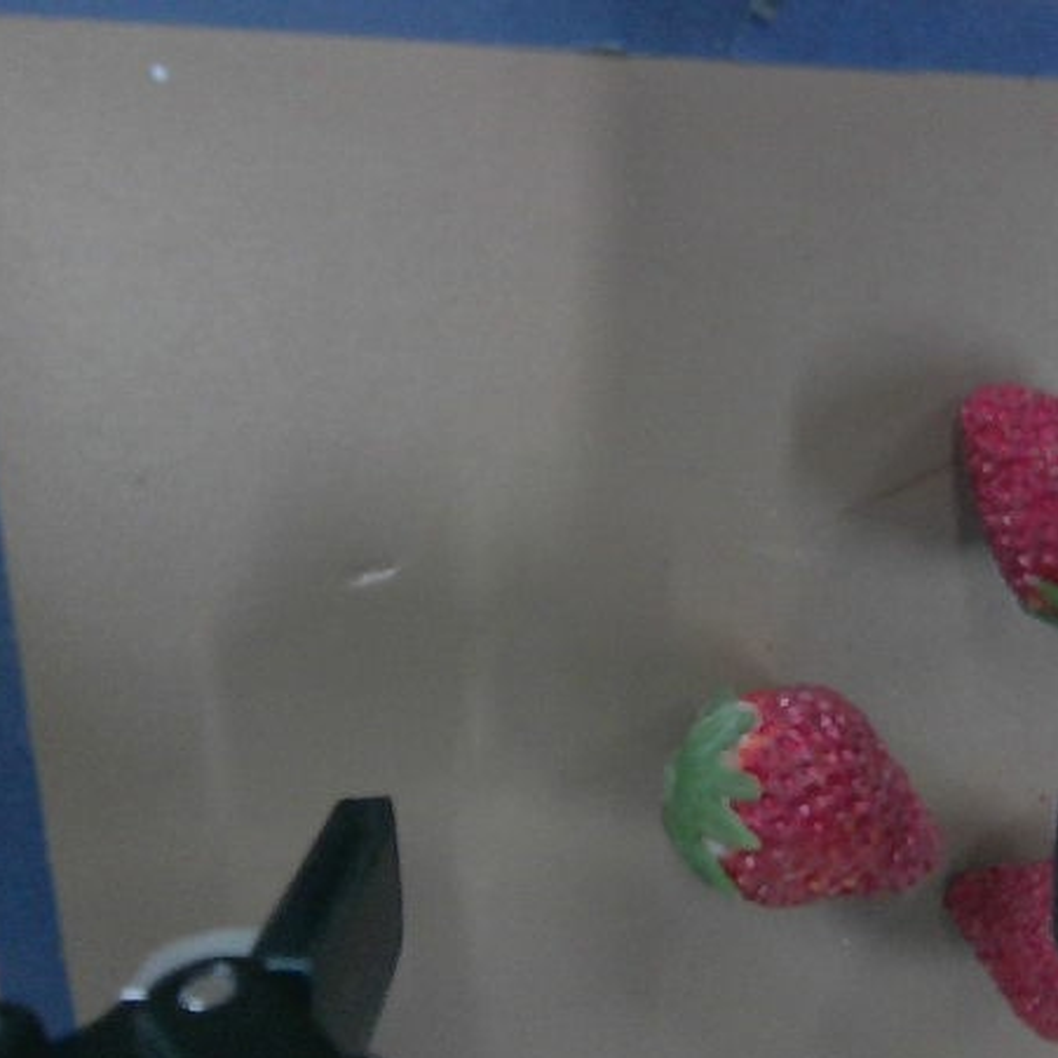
Prompt: For a two-finger grasp, how wide is the strawberry located at <791, 808>?
(1) 35 millimeters (2) 58 millimeters
Response: 1

